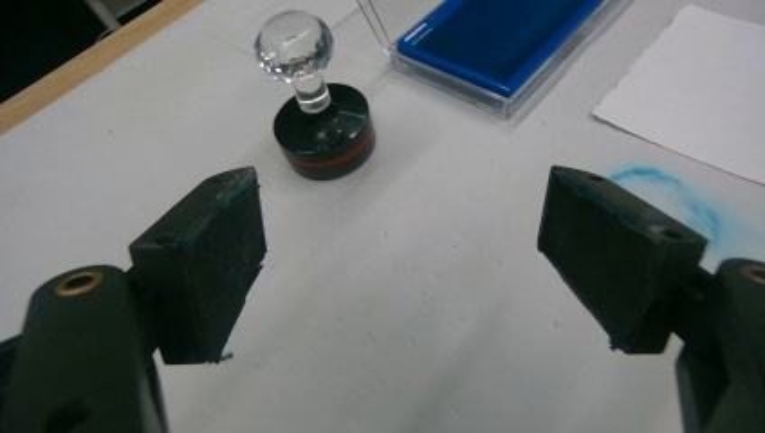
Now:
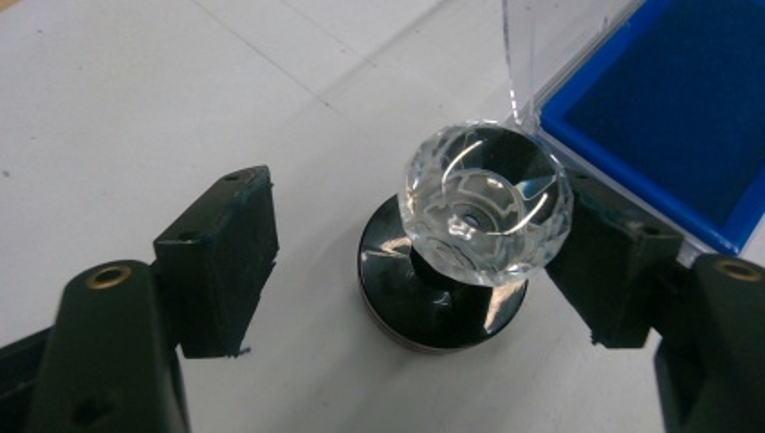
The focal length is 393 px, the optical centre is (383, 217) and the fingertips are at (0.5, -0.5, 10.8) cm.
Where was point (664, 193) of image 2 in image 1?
[472, 71]
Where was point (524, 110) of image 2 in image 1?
[393, 48]
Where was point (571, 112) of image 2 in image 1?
[420, 41]
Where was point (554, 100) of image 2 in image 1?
[409, 36]
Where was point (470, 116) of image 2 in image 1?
[369, 64]
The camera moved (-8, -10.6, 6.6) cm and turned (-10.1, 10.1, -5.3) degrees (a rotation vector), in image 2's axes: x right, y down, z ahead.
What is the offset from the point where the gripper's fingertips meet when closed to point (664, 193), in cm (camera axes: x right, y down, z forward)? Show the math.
Match in image 1: (472, 71)
Lens distortion: small
Without the rotation = (472, 71) rotated by (10.1, -10.1, 5.3) degrees = (423, -2)
Shift in x = 423 - 664 = -241 px
Pixels from centre = 423 - 383 = 40 px
Depth = (focal length · move right - pixels from centre · move ahead) / shift = (393 · (-8) - 40 · 6.6) / (-241) = (-3144 - 264) / (-241) = -3408 / (-241) = 14.1 cm
Right of the camera = (x - centre x) · depth / focal length = (664 - 383) · 14.1 / 393 = 10.1 cm
Down from the camera = (y - centre y) · depth / focal length = (193 - 217) · 14.1 / 393 = -0.9 cm
From the fingertips = (right, down, depth) - fingertips = (10.1, -0.9, 14.1) - (0.5, -0.5, 10.8) = (9.6, -0.4, 3.3) cm
Between the fingers? no
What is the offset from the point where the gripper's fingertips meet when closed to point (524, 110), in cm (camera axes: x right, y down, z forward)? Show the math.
Match in image 1: (393, 48)
Lens distortion: small
Without the rotation = (393, 48) rotated by (10.1, -10.1, 5.3) degrees = (342, -45)
Shift in x = 342 - 524 = -182 px
Pixels from centre = 342 - 383 = -41 px
Depth = (focal length · move right - pixels from centre · move ahead) / shift = (393 · (-8) - (-41) · 6.6) / (-182) = (-3144 - (-270.6)) / (-182) = -2873.4 / (-182) = 15.8 cm
Right of the camera = (x - centre x) · depth / focal length = (524 - 383) · 15.8 / 393 = 5.7 cm
Down from the camera = (y - centre y) · depth / focal length = (110 - 217) · 15.8 / 393 = -4.3 cm
From the fingertips = (right, down, depth) - fingertips = (5.7, -4.3, 15.8) - (0.5, -0.5, 10.8) = (5.2, -3.8, 5.0) cm
Between the fingers? no
